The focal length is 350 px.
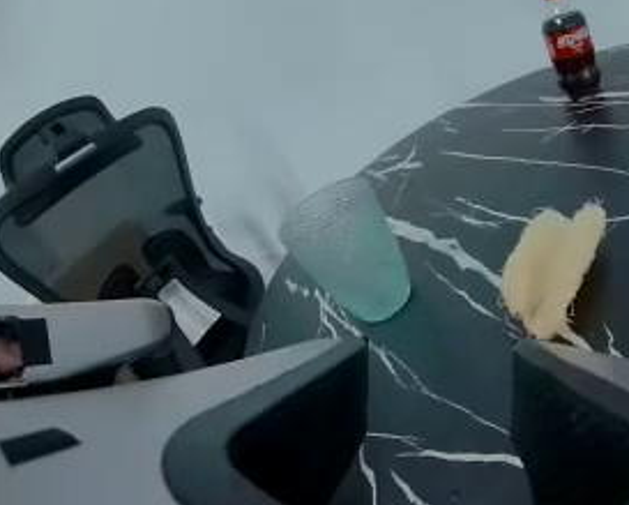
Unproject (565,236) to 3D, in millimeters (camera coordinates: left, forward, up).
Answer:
(-155, 181, 4)

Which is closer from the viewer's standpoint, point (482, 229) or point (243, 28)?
point (482, 229)

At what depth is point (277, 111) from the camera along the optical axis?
1.058 meters

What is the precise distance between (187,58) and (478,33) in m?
0.937

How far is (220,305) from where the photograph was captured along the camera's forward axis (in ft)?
3.224

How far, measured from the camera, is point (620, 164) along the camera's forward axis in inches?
8.56

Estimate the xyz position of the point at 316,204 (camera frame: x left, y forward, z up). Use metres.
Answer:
(-0.001, 0.287, 0.039)

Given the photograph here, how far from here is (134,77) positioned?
1244mm

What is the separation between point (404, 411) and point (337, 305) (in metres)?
0.136

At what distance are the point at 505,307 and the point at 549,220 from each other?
0.070 meters

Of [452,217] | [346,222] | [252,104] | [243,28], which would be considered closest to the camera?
[346,222]

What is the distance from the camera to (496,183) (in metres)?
0.320

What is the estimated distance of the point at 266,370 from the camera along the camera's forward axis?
0.327ft

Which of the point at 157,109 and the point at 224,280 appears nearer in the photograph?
the point at 157,109

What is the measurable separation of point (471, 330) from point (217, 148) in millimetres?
1243

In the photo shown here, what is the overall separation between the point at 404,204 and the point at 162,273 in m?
0.741

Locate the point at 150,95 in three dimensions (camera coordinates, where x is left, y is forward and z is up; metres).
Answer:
(0.655, 1.268, 0.557)

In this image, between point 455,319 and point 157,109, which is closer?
point 455,319

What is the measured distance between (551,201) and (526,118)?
8.44 inches

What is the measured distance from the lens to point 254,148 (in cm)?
120.2

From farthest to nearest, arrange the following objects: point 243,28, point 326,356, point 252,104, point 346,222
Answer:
point 252,104 > point 243,28 > point 346,222 > point 326,356

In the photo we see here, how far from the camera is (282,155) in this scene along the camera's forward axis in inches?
45.85

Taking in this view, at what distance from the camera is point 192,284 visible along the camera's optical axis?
0.961 metres
